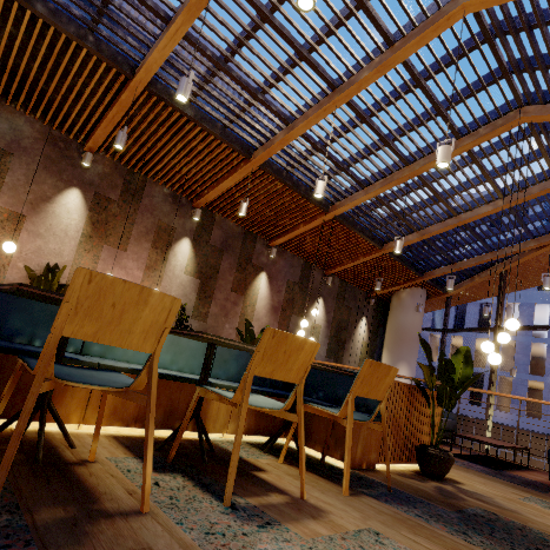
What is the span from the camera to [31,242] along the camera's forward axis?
678 cm

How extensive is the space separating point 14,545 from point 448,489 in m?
3.28

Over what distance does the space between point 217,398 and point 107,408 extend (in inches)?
33.1

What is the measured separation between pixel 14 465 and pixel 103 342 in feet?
2.45

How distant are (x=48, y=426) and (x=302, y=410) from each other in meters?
1.56

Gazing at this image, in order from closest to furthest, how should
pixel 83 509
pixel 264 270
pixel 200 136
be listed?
pixel 83 509 → pixel 200 136 → pixel 264 270

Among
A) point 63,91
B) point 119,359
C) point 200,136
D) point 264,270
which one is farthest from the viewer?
point 264,270

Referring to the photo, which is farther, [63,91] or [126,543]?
[63,91]

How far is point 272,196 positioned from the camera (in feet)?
30.3

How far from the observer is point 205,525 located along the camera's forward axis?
4.63ft

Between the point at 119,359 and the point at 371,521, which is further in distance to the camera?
the point at 119,359

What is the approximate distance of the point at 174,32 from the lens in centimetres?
559

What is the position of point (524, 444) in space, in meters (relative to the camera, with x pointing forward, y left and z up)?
(36.05, -22.87, -15.79)

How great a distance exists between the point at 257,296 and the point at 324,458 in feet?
25.5

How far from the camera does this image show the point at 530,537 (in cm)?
237

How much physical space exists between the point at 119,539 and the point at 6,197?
24.0 ft

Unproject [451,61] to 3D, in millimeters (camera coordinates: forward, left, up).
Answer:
(6563, -2819, 3428)

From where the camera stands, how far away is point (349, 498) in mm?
2241

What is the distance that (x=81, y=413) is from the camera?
228cm

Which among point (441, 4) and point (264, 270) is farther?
point (264, 270)

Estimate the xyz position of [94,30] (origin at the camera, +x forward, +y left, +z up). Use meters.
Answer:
(5.67, 2.74, 3.68)

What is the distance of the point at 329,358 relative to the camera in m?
12.9

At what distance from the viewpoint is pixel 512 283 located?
14.5m
